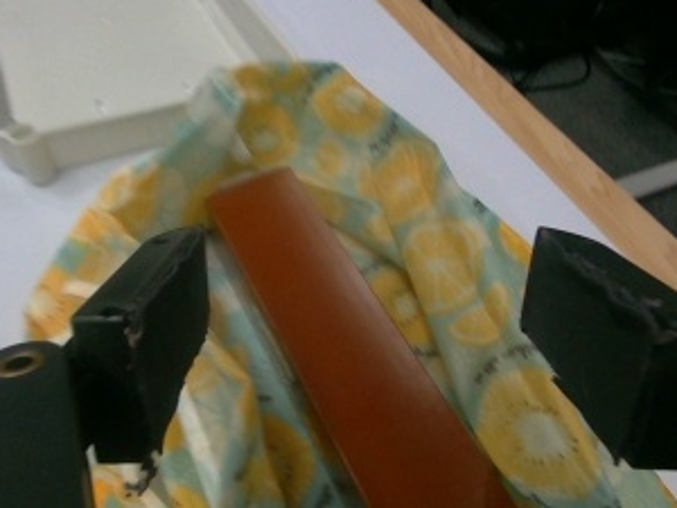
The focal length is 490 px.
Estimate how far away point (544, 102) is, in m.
1.562
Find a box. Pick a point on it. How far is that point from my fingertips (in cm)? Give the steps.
Where the fingertips would meet: at (356, 265), depth ≈ 11.2 cm
Box: at (348, 351), depth ≈ 20.5 cm
Forward = object depth - fingertip depth = 20.5 - 11.2 = 9.3 cm
Right of the fingertips ≈ 0.4 cm
Down from the fingertips ≈ 4.1 cm
Straight-line distance = √(forward² + right² + down²) = √(9.3² + 0.4² + 4.1²) = 10.2 cm
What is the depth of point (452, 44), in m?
0.505
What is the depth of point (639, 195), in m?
1.331
